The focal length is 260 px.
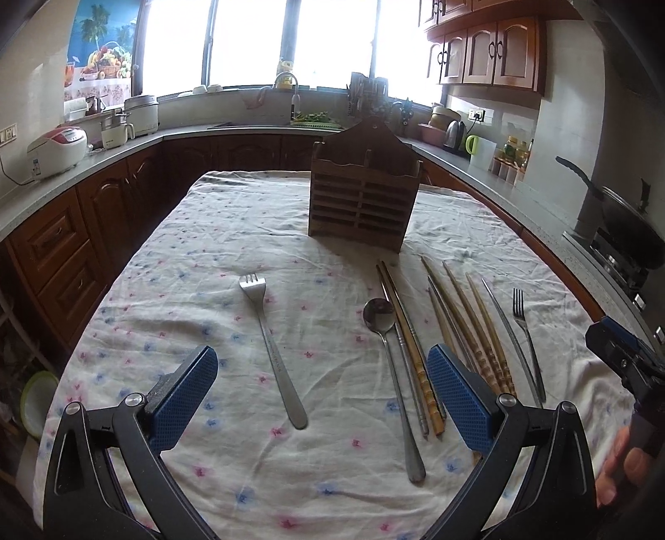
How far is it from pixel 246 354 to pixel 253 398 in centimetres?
4.2

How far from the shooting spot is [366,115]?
143.6 centimetres

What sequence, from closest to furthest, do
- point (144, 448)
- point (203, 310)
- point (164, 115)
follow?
point (144, 448), point (203, 310), point (164, 115)

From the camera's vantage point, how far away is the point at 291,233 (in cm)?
37.8

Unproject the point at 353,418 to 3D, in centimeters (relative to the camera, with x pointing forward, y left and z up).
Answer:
(16.9, -2.5, -10.9)

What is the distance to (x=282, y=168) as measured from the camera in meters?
1.31

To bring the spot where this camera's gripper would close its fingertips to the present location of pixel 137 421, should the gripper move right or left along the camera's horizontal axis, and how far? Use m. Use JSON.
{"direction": "left", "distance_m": 0.053}

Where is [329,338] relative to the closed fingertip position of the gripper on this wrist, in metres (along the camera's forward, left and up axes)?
(0.100, -0.009, -0.026)

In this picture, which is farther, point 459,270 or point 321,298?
point 459,270

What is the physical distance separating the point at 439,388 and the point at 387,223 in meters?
0.28

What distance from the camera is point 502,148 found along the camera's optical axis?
1.09 m

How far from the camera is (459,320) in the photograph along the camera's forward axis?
0.26 m

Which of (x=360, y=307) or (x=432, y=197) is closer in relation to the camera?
(x=360, y=307)

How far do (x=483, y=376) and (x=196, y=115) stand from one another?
211.7 centimetres

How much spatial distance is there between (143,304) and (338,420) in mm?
229

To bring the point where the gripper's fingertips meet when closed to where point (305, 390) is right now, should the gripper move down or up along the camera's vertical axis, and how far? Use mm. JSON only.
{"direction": "down", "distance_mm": 57}

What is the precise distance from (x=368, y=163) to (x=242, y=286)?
0.21 meters

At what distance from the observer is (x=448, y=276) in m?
0.33

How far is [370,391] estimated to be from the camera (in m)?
0.19

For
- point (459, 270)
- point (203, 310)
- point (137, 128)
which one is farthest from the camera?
point (137, 128)

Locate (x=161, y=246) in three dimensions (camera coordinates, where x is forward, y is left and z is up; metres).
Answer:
(0.321, 0.230, 0.039)

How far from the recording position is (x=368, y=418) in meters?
0.17

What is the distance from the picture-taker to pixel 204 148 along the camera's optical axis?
1188mm

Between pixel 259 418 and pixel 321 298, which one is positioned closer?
pixel 259 418

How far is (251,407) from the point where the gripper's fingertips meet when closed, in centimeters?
9.1

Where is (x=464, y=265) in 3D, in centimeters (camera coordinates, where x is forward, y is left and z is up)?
(36.1, -22.9, 1.1)

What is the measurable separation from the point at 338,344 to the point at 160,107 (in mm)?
2209
